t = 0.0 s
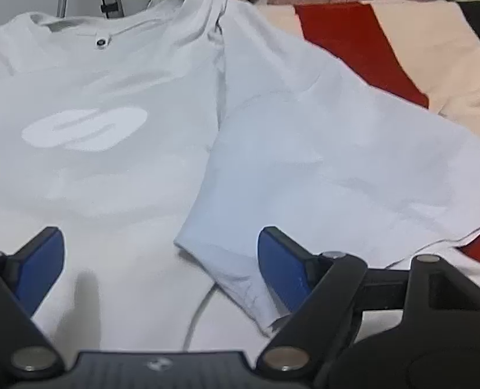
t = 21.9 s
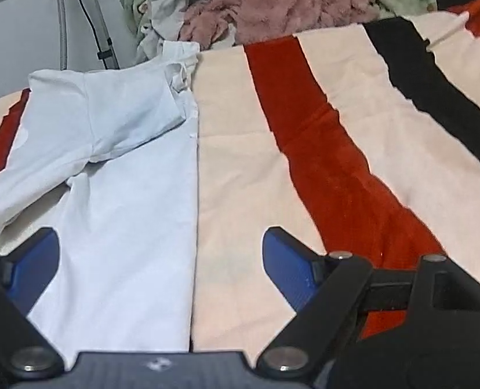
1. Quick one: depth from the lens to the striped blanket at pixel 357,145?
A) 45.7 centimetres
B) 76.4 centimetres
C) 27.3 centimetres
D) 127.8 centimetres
A
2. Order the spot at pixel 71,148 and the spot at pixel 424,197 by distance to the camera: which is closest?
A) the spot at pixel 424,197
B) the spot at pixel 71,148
A
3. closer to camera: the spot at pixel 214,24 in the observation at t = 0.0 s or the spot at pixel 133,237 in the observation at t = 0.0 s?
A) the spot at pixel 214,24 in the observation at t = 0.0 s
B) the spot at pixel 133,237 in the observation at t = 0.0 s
B
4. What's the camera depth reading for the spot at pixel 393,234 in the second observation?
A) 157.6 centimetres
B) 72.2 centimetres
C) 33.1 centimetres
C
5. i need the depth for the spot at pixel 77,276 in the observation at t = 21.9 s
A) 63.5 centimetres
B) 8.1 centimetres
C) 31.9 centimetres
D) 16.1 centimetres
C
